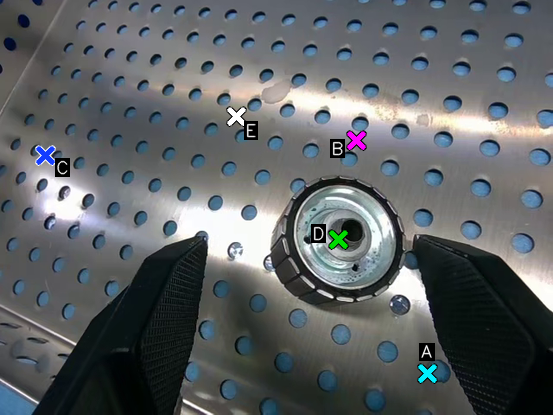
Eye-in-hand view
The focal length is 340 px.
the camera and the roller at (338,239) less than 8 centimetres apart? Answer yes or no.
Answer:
No
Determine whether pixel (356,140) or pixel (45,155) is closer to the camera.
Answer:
pixel (356,140)
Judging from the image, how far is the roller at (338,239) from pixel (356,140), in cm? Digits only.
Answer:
5.4
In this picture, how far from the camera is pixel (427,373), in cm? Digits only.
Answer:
10.7
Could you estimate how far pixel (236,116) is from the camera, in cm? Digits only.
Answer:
15.2
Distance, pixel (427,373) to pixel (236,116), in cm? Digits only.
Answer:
12.2
